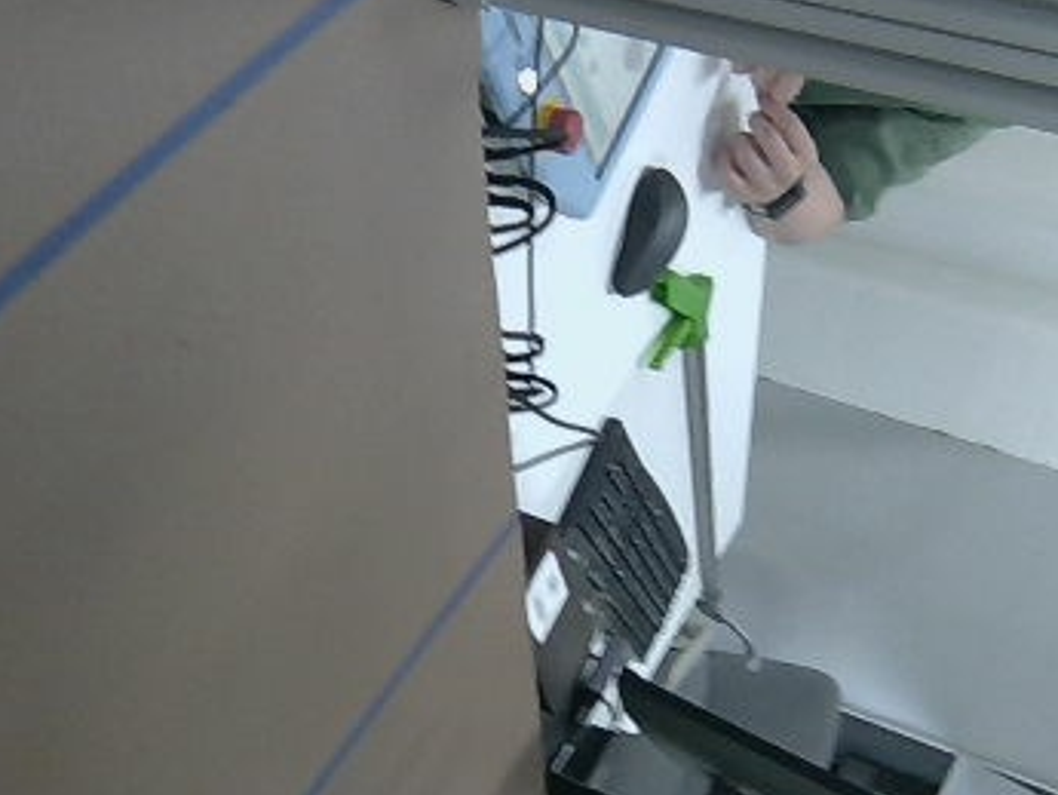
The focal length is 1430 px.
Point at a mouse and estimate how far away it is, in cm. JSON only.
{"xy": [657, 213], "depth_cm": 119.3}
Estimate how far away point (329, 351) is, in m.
0.645
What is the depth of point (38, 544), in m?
0.508
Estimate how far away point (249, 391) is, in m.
0.597
